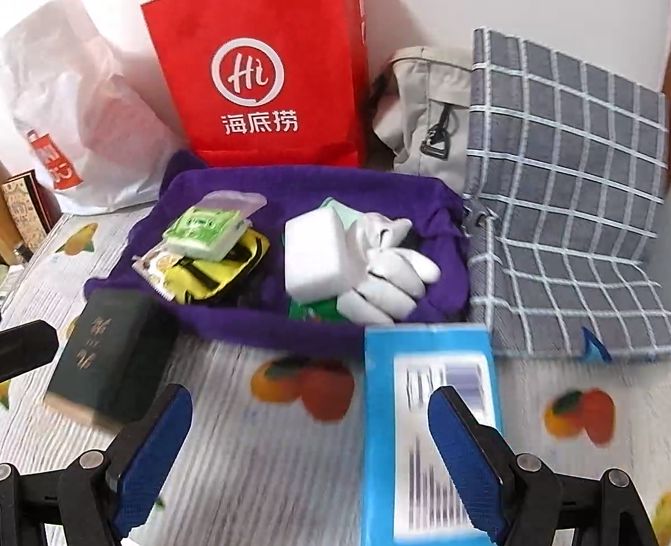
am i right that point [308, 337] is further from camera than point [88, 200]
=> nope
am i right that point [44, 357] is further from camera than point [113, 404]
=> nope
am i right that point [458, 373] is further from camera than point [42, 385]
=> nope
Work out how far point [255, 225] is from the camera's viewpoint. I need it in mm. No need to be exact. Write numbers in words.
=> three hundred eighty-two millimetres
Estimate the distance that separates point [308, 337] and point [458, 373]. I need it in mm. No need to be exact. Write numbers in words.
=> one hundred sixteen millimetres
